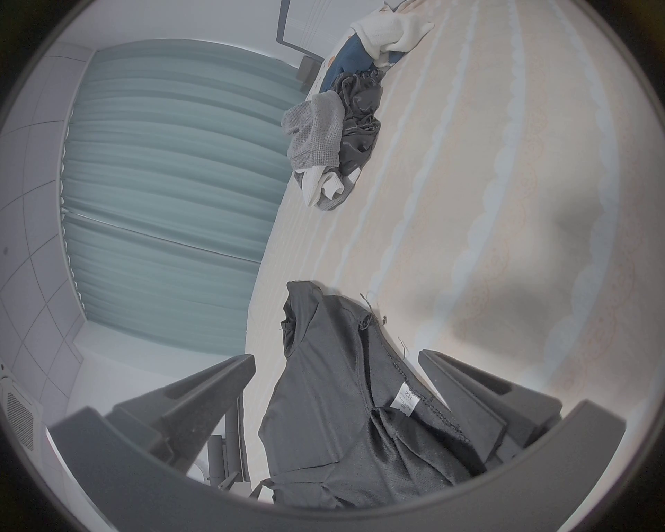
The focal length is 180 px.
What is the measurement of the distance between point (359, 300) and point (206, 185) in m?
1.584

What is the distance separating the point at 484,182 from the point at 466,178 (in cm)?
1.7

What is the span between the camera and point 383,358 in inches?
5.97

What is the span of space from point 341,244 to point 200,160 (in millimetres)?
1523

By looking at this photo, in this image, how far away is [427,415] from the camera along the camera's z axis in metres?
0.098

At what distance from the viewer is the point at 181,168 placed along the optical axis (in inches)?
40.83

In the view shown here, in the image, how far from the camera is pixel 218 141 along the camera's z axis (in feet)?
3.449

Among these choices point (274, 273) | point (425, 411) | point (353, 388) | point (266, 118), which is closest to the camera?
point (425, 411)

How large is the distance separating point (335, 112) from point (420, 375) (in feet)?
1.214

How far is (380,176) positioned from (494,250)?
0.584ft

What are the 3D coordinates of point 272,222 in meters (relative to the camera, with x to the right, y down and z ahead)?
(-0.531, -0.385, 1.521)

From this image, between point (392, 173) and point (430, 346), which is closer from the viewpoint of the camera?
point (430, 346)

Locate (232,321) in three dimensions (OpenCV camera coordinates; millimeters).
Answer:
(-1200, 668, 1938)

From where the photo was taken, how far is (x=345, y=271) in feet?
0.815

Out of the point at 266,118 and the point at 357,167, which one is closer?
the point at 357,167

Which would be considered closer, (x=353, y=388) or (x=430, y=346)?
(x=430, y=346)

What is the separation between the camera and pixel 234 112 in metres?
0.983

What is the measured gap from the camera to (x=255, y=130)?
1.110m

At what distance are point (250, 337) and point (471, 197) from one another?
1210mm

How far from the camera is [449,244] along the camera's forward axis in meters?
0.124

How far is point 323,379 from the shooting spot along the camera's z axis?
22.3 centimetres

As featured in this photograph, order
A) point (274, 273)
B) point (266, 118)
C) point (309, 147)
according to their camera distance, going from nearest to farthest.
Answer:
point (309, 147) → point (274, 273) → point (266, 118)

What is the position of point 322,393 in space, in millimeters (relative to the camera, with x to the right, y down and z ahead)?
(-13, 175, 215)
